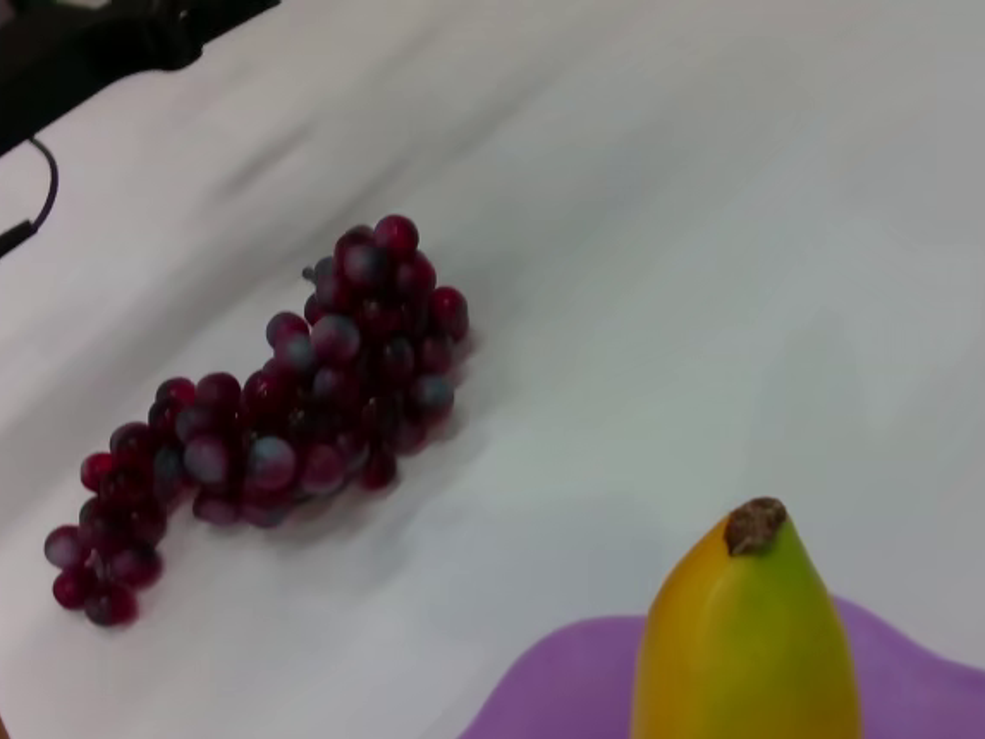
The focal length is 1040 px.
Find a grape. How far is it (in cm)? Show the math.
Position in the image: (272, 421)
Endpoints: (64, 607), (452, 289)
Apparent span = √((452 − 64)² + (607 − 289)²) = 502 px
Real span ≈ 20.9 cm
Depth = focal length × real span / apparent span = 1040 × 20.9 / 502 = 43.3 cm
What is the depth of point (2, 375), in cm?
55.5
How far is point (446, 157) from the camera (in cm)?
56.2
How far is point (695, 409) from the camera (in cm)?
42.3
